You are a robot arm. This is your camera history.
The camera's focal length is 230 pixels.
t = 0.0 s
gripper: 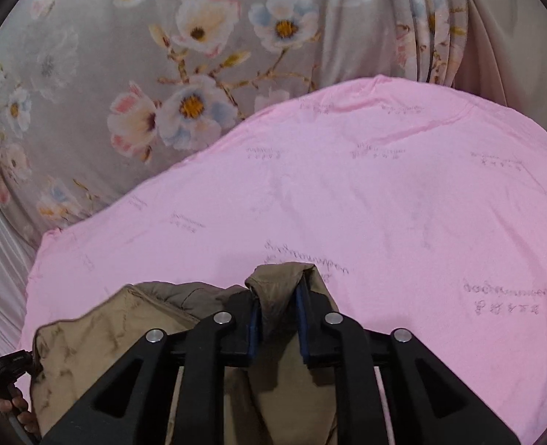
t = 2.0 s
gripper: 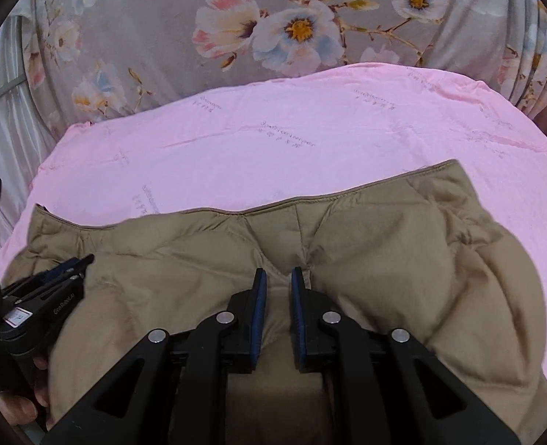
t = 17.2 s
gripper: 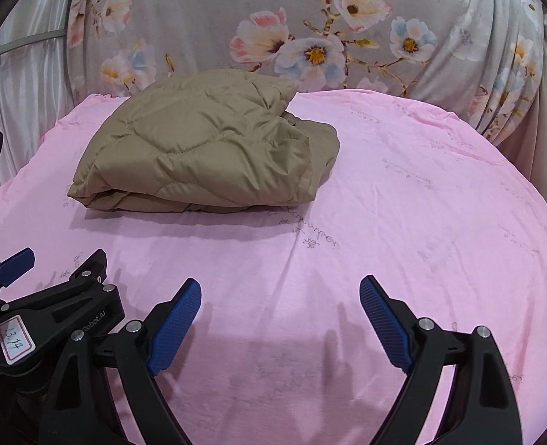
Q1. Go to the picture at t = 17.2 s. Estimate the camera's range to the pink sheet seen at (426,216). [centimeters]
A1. 22.4 cm from the camera.

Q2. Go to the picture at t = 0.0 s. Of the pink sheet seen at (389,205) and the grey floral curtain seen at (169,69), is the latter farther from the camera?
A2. yes

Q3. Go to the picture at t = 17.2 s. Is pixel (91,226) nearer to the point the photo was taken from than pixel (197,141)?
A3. no

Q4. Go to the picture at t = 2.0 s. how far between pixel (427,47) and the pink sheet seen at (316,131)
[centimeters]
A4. 44.3 cm

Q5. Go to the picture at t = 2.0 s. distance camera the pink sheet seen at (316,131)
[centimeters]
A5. Roughly 30.9 cm from the viewpoint.

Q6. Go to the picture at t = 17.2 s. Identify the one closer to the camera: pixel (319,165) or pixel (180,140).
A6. It looks like pixel (180,140) is nearer.

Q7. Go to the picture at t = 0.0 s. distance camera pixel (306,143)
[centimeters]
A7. 42.4 cm or so.

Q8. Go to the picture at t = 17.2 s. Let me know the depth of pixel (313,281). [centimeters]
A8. 16.6 cm, roughly.

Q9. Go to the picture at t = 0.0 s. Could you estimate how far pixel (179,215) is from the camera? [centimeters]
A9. I'd say 40.9 cm.

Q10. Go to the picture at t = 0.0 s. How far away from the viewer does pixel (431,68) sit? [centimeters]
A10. It's 40.0 cm away.

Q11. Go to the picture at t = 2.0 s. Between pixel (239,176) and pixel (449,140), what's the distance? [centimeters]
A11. ~31.3 cm

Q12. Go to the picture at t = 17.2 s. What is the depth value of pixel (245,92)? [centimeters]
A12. Close to 23.2 cm.

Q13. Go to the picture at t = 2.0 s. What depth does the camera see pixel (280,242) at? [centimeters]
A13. Pixel (280,242) sits about 14.9 cm away.

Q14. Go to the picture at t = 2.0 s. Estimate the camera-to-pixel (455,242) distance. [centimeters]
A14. Roughly 12.4 cm.

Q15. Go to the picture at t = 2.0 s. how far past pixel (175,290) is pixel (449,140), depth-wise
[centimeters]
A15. About 11.9 cm further away.

